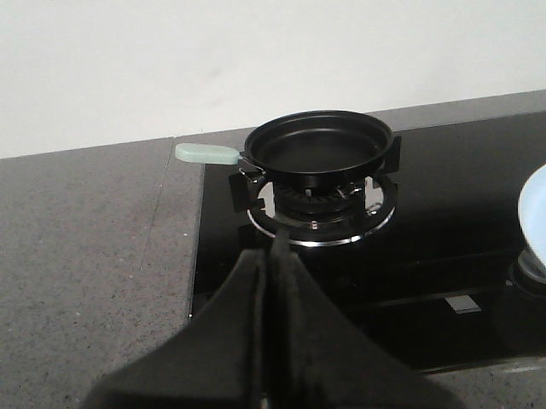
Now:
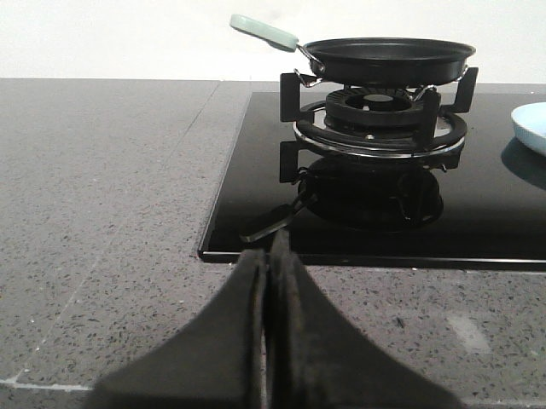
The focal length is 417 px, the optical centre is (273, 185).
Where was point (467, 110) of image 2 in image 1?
[396, 169]
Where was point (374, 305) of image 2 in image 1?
out of view
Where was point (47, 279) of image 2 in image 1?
out of view
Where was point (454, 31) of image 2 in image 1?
[382, 66]
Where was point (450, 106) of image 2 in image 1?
[381, 170]
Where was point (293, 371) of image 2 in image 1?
on the gripper
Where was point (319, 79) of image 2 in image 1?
[263, 175]
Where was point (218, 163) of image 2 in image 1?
[185, 270]
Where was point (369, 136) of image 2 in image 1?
[314, 223]
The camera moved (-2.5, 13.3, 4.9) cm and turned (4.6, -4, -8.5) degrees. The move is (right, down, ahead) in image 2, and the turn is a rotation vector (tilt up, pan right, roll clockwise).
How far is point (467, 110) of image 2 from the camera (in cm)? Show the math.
Same point in image 1: (396, 169)
Lens distortion: small
Corrected for the turn = (396, 169) rotated by (-4.6, 4, 8.5) degrees = (427, 223)
Shift in y = 223 − 110 = 113 px
Pixels from centre = 223 − 185 = 38 px
Depth = (focal length × move down − pixels from centre × move ahead) ÷ shift = (417 × 13.3 − 38 × 4.9) ÷ 113 = (5546.1 − 186.2) ÷ 113 = 5359.9 ÷ 113 = 47.4 cm
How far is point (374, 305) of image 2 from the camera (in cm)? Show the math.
Same point in image 1: out of view, so can't triangulate
Depth ≈ 21.6 cm
